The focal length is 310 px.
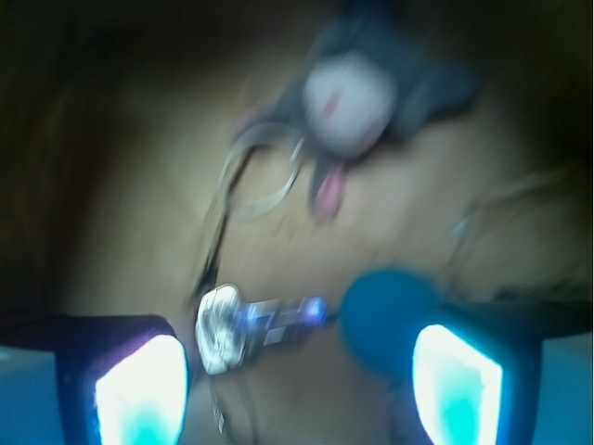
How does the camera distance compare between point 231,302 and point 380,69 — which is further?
point 231,302

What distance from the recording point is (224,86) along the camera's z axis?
0.14 metres

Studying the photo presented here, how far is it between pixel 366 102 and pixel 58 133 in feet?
0.47

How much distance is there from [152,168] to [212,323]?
0.08 m

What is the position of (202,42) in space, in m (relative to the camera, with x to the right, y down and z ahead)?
(-0.035, -0.082, 0.132)

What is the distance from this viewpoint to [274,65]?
12.9cm

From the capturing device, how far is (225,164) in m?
0.14

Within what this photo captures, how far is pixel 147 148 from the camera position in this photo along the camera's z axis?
0.469 ft

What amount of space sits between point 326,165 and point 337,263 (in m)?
0.04

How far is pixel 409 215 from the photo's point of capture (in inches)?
5.13

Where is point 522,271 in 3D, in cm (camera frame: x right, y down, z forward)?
(10.0, 1.8, 12.1)

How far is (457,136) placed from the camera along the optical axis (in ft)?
0.41

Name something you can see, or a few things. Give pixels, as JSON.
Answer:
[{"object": "ball", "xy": [385, 314]}]

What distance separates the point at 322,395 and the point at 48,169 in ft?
0.56

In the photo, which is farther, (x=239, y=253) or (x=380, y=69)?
(x=239, y=253)

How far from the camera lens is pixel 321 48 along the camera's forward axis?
0.316 feet

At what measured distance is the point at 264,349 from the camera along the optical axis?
140 mm
